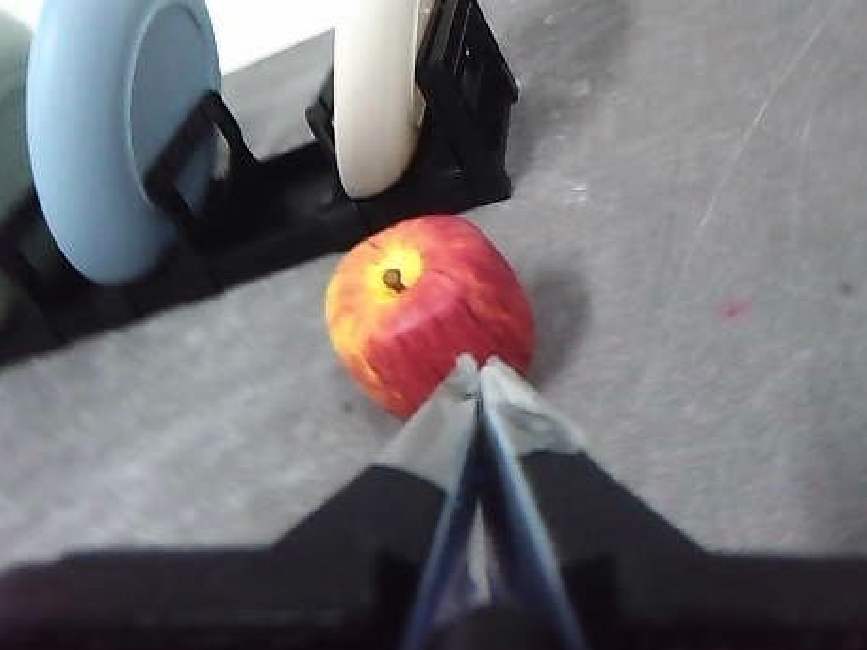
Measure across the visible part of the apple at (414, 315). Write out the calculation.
Real size: about 6.7 cm
Edge pixels: (333, 347), (514, 277)
Size in the image = sqrt((514 - 333)^2 + (347 - 277)^2) = 194 px
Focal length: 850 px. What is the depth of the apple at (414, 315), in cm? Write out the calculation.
Depth = focal length * real size / size in the image = 850 * 6.7 / 194 = 29.4 cm
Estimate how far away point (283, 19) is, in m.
0.808
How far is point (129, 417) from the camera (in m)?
0.419
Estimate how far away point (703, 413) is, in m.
0.268
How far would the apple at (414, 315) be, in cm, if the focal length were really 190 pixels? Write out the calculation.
Depth = focal length * real size / size in the image = 190 * 6.7 / 194 = 6.6 cm
